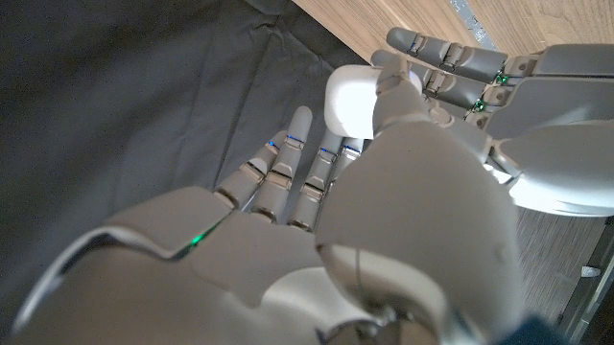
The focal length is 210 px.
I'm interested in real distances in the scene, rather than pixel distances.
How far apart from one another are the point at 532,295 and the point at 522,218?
408 millimetres

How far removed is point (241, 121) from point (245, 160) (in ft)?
0.290

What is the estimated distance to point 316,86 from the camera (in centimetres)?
55.5

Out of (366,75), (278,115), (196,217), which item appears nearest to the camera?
(196,217)

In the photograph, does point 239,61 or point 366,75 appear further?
point 239,61

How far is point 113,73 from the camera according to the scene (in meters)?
0.364

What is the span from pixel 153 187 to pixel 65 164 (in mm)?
128

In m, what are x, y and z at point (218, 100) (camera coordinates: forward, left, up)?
(0.454, 0.198, 0.157)

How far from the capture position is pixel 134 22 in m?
0.358

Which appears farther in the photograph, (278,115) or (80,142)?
(278,115)

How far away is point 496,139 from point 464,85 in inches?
1.82

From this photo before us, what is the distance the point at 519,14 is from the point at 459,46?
24.7 centimetres

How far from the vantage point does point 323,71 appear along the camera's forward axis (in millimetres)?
552

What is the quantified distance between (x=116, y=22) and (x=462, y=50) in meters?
0.494

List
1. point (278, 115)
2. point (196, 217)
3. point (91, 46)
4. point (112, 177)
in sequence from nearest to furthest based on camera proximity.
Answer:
point (196, 217)
point (91, 46)
point (112, 177)
point (278, 115)

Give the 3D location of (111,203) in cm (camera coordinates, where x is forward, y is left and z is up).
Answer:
(41.9, 39.2, -4.3)

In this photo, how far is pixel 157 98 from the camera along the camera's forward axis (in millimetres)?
404

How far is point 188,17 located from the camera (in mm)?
389

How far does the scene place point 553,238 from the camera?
1218 millimetres

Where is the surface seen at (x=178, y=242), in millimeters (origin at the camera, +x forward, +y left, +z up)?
(60, 37, -16)

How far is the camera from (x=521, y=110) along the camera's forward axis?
0.145 meters

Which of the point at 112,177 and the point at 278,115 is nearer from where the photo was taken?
the point at 112,177

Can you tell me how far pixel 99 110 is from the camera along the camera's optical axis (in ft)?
1.212
